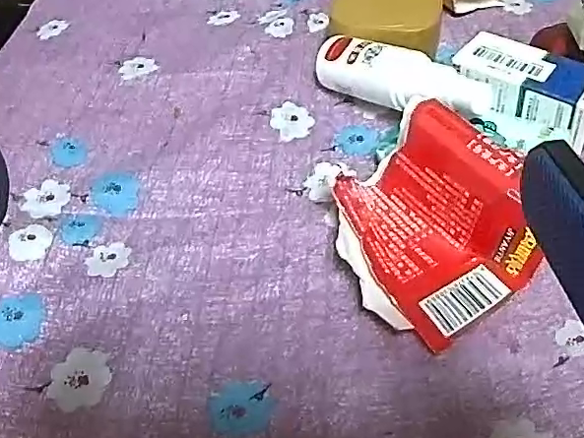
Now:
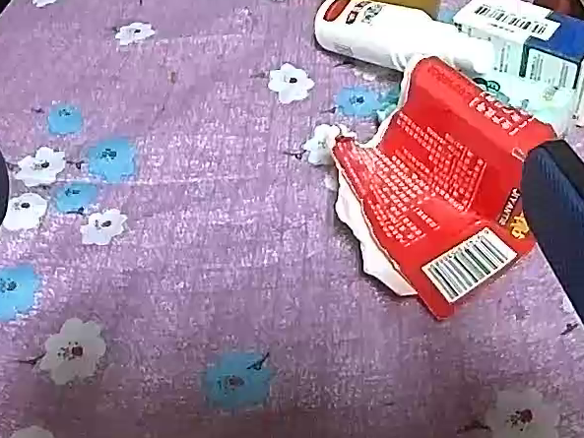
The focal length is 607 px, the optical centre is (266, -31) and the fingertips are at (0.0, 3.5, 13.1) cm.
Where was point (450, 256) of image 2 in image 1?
[446, 292]
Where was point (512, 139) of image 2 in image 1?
[508, 179]
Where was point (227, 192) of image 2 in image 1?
[229, 227]
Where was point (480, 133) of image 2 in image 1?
[476, 173]
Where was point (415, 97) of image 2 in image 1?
[413, 138]
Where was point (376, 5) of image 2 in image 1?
[376, 46]
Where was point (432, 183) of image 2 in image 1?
[429, 221]
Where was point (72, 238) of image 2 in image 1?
[77, 270]
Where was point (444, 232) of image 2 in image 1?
[441, 269]
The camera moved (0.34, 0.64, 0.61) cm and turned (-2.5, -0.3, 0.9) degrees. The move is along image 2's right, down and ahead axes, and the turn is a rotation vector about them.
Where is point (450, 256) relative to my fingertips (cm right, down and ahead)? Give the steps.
Same point in image 1: (446, 292)
Lens distortion: too large to triangulate
Estimated depth ≈ 18.5 cm
Right of the camera ≈ 6.3 cm
Down from the camera ≈ 9.9 cm
From the fingertips = (right, down, depth) - fingertips = (6.3, 9.9, 18.5) - (0.0, 3.5, 13.1) = (6.3, 6.4, 5.4) cm
Between the fingers? no
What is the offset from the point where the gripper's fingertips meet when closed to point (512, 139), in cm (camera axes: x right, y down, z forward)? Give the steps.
Same point in image 1: (508, 179)
Lens distortion: too large to triangulate
Estimated depth ≈ 18.8 cm
Right of the camera ≈ 8.4 cm
Down from the camera ≈ 5.7 cm
From the fingertips = (right, down, depth) - fingertips = (8.4, 5.7, 18.8) - (0.0, 3.5, 13.1) = (8.4, 2.2, 5.7) cm
Between the fingers? no
